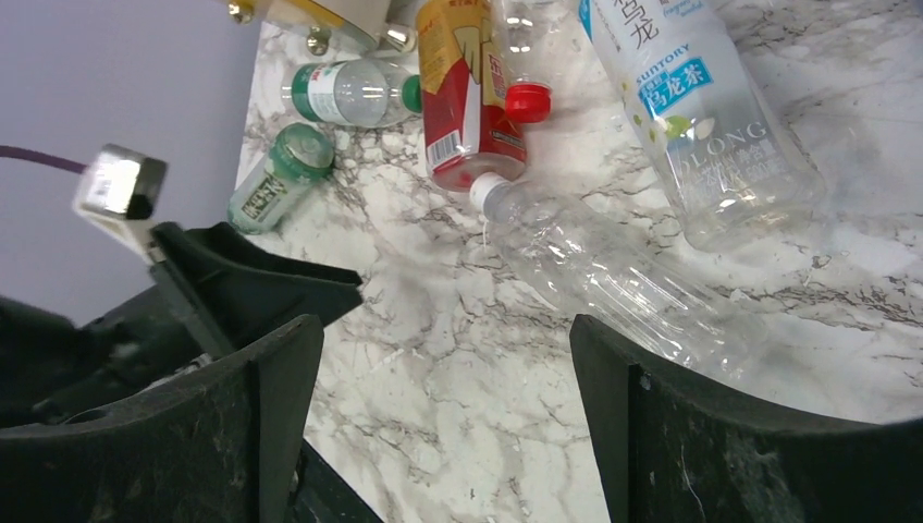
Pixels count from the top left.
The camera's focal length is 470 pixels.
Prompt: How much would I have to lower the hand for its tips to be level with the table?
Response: Approx. 0.20 m.

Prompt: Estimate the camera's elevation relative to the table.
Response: Approx. 0.30 m.

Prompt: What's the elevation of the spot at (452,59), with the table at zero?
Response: Approx. 0.06 m.

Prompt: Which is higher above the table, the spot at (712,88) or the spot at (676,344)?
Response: The spot at (712,88).

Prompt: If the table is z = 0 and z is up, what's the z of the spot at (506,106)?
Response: Approx. 0.04 m.

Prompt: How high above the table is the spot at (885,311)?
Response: Approx. 0.00 m.

